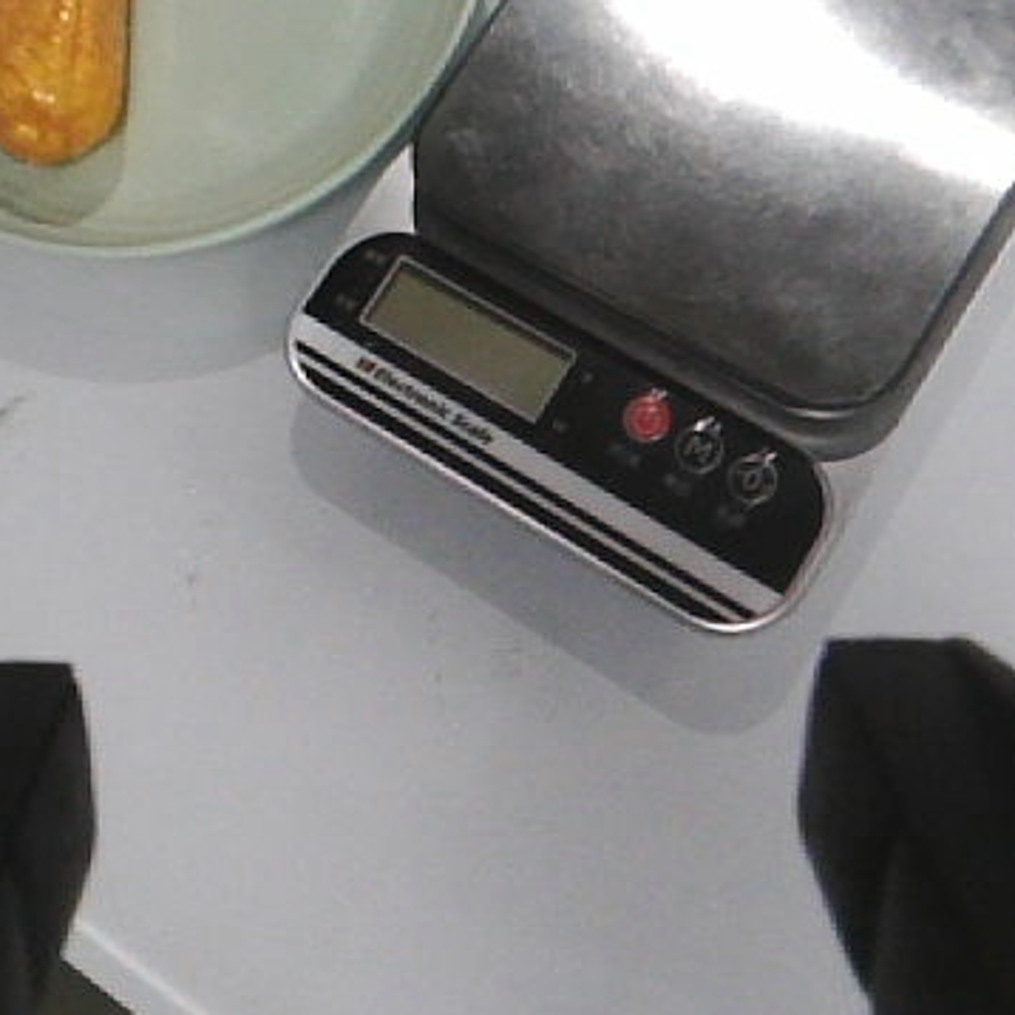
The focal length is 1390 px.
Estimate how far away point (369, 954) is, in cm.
33.7
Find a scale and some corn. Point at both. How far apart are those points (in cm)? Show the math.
Scale: at (664, 262), depth ≈ 34.3 cm
Corn: at (41, 49), depth ≈ 37.9 cm
Gap in the image plane ≈ 17.3 cm
Depth gap = 37.9 - 34.3 = 3.6 cm
Distance = √(gap in the image plane² + depth gap²) = √(17.3² + 3.6²) = 17.7 cm
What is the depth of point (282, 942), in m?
0.340
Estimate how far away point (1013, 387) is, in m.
0.358
